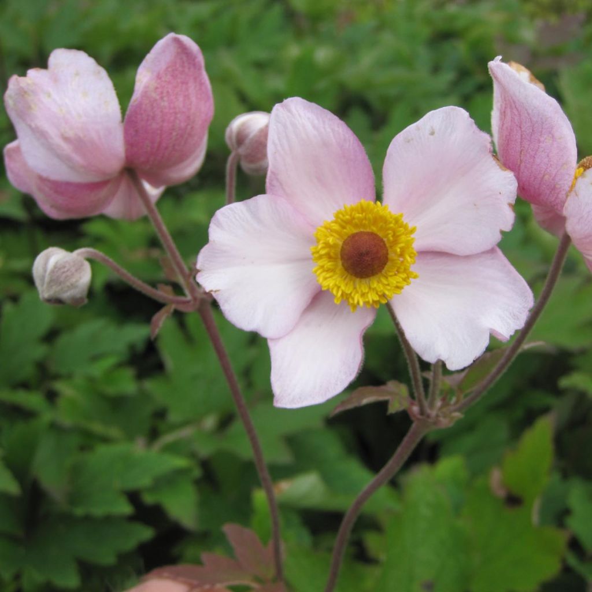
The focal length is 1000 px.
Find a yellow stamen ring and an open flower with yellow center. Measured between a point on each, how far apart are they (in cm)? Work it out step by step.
Yellow stamen ring: pixel (365, 254), depth ≈ 18.2 cm
Open flower with yellow center: pixel (367, 247), depth ≈ 18.2 cm
Offset in the image plane ≈ 0.1 cm
Depth offset = 18.2 - 18.2 = 0.0 cm
Total distance = √(offset in the image plane² + depth offset²) = √(0.1² + 0.0²) = 0.1 cm
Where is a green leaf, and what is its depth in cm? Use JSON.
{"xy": [116, 477], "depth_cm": 28.8}
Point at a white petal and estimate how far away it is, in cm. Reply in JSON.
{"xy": [448, 184], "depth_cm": 17.7}
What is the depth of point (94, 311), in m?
0.356
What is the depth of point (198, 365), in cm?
33.2
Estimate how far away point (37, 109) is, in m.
0.186
